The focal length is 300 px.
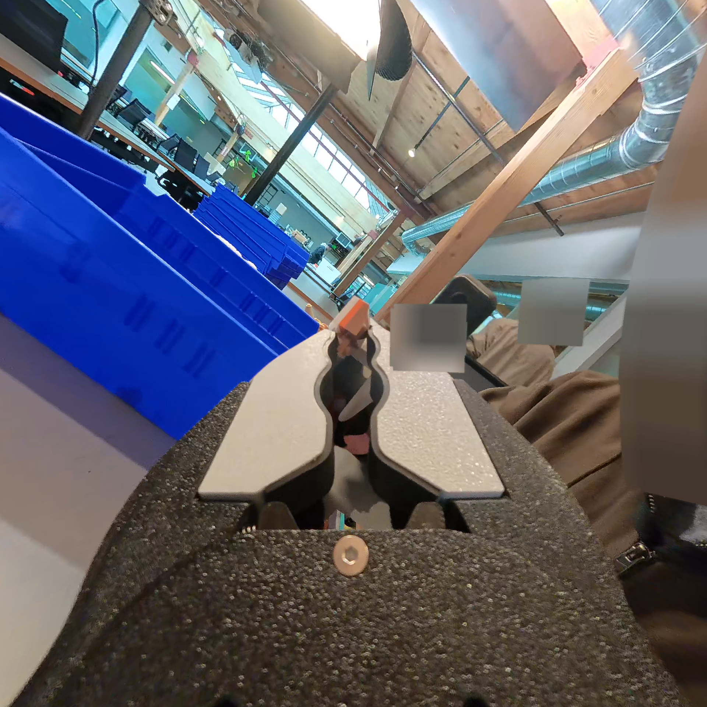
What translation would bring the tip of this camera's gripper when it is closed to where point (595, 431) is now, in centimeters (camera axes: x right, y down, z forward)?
(25.9, 9.3, 17.3)

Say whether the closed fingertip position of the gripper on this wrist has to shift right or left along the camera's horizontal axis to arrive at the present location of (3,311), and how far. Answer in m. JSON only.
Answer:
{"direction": "left", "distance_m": 0.230}

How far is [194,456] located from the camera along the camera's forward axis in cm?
7.1

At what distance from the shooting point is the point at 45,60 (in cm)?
204.7

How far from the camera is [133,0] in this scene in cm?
427.3

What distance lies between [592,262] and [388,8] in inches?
101.04

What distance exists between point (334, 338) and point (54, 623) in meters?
0.149

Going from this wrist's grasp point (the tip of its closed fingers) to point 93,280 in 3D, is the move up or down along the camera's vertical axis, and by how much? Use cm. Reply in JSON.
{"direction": "up", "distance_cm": 3.6}

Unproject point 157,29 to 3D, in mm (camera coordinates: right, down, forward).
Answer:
(-3109, -5141, 4703)

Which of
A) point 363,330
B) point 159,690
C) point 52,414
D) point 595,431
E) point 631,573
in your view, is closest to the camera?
point 159,690

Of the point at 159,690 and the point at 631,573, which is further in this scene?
the point at 631,573

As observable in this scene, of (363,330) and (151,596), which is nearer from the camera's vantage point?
(151,596)

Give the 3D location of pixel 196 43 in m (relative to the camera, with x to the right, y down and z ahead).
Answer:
(-2.564, -5.052, 4.831)

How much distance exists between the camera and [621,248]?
8.229 ft

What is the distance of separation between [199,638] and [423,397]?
68 mm

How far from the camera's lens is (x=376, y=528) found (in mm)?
295

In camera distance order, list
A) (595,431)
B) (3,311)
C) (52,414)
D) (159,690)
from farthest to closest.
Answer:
(595,431) > (3,311) > (52,414) > (159,690)

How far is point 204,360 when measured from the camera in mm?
195

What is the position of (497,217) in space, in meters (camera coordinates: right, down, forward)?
(0.846, -0.799, 1.746)

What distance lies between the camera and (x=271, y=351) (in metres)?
0.188

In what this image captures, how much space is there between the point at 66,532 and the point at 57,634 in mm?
39

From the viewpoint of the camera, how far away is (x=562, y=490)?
64 millimetres

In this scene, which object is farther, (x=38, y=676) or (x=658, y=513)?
(x=658, y=513)

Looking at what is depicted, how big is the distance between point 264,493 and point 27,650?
0.124m

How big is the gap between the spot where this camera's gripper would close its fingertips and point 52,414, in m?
0.178

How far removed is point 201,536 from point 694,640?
305 millimetres

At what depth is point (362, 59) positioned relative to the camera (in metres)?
0.606
